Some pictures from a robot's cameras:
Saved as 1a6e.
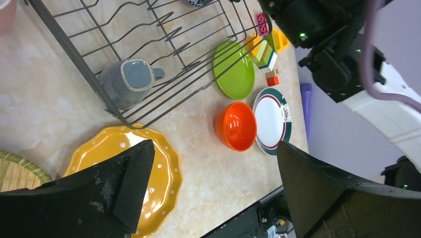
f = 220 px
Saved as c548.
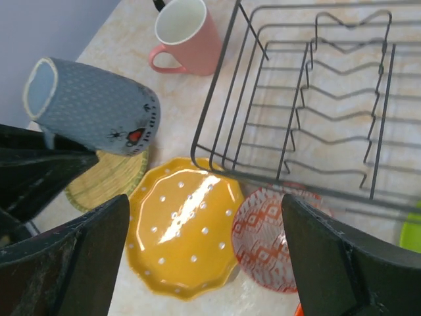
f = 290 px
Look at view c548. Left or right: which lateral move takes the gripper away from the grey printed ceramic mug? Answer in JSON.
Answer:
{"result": "right"}
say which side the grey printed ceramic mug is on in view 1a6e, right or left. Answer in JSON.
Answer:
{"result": "left"}
